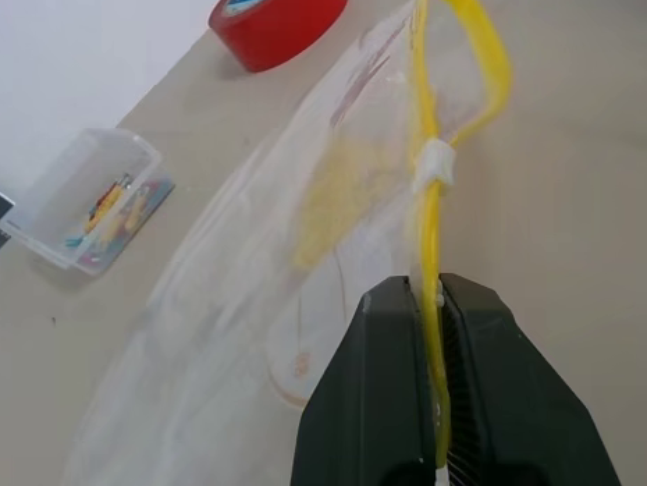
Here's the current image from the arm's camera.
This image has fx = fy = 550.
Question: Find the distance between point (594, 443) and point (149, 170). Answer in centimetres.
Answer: about 35.6 centimetres

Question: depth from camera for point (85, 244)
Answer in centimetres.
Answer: about 36.1 centimetres

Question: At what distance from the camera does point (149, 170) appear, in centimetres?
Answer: about 37.6 centimetres

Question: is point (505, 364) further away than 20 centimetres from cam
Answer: no

